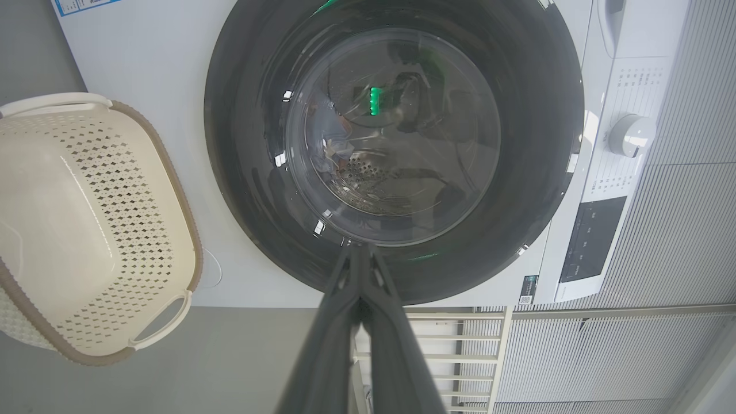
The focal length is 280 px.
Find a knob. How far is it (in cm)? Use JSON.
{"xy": [635, 128], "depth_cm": 37.0}
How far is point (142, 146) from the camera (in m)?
0.398
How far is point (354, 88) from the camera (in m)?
0.384
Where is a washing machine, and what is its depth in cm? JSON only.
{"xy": [425, 128], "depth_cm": 39.7}
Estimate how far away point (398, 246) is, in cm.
45.5
